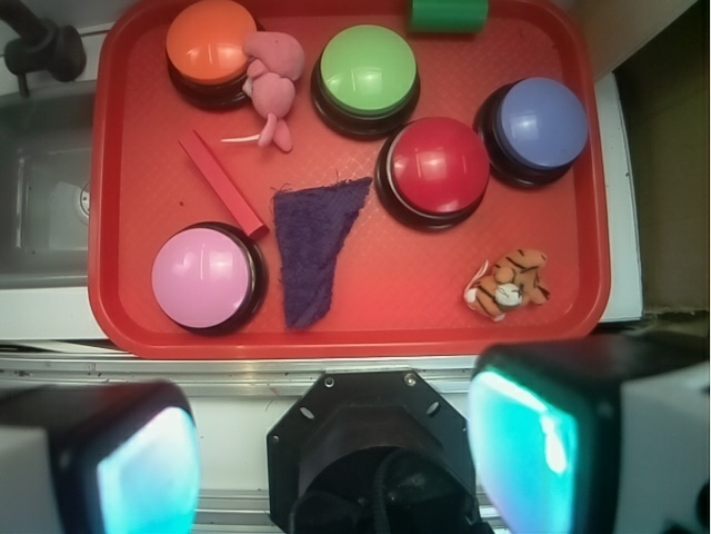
Question: What is the depth value of the purple button near (541, 118)? Reply in plain English.
Answer: Roughly 0.268 metres.

Question: Locate a dark blue-purple fuzzy rag and estimate the distance from the camera (m).
Answer: (313, 250), 0.274 metres

Question: Find a red tray and give the pixel.
Answer: (578, 200)

